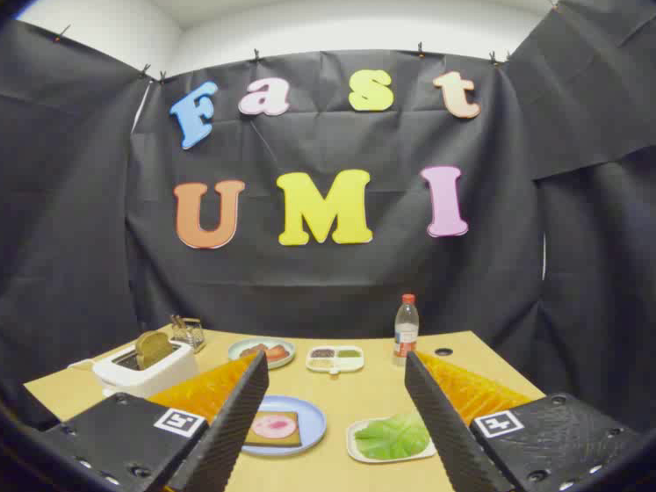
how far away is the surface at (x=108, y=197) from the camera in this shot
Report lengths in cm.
95.8

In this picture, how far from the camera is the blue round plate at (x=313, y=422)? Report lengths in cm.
43.3

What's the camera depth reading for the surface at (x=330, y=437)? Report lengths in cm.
40.1

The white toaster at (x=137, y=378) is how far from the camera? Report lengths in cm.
30.8

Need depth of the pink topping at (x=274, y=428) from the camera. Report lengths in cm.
38.8

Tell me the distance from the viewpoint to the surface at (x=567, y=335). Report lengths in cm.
70.8

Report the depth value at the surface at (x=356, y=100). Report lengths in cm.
102.3

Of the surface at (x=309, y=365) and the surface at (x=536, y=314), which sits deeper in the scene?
surface at (x=536, y=314)

